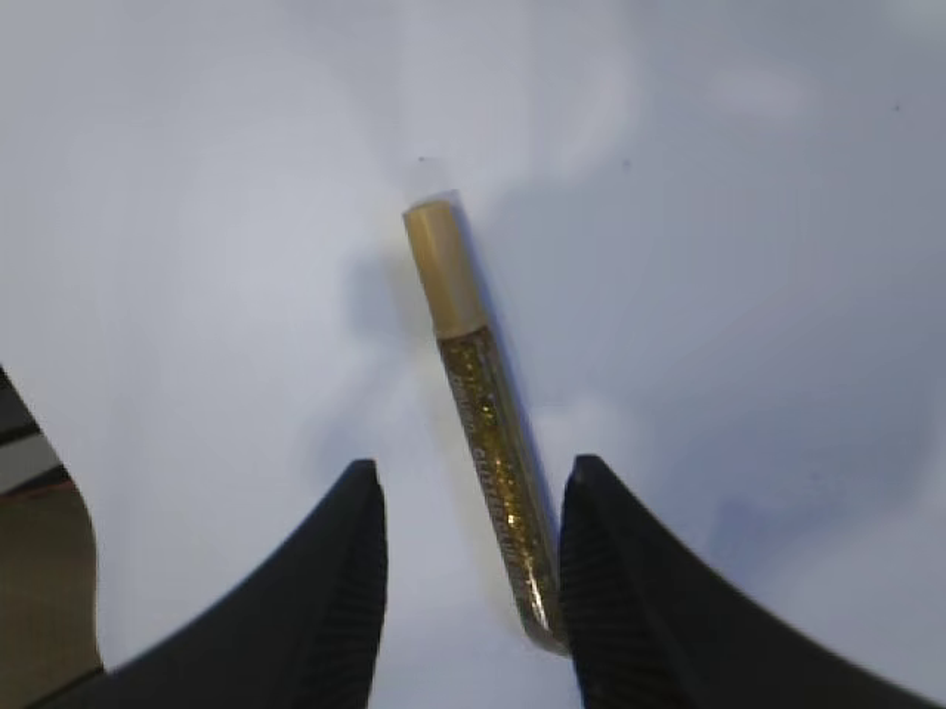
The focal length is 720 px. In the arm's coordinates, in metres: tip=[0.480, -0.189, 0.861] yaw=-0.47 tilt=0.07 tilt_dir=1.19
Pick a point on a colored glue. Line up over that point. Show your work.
Colored glue: pixel (488, 429)
Going straight down, the gripper lands at: (466, 350)
Offset right in the picture ≈ 0.005 m
Offset up in the picture ≈ -0.021 m
Picture right, in the arm's axes = (cos(yaw), sin(yaw)) = (cos(-0.47), sin(-0.47)) = (0.892, -0.453)
Picture up, in the arm's axes = (-sin(yaw), cos(yaw)) = (0.453, 0.892)
Move = offset right * picture right + offset up * picture up = 0.005 * (0.892, -0.453) + (-0.021) * (0.453, 0.892) = (-0.005, -0.021) m
New position = tip + move = (0.480, -0.189) + (-0.005, -0.021) = (0.475, -0.210) m
Length of the move = sqrt((-0.005)^2 + (-0.021)^2) = 0.022 m
Already lined up (within 0.02 m)? 0.022 >= 0.02, so no
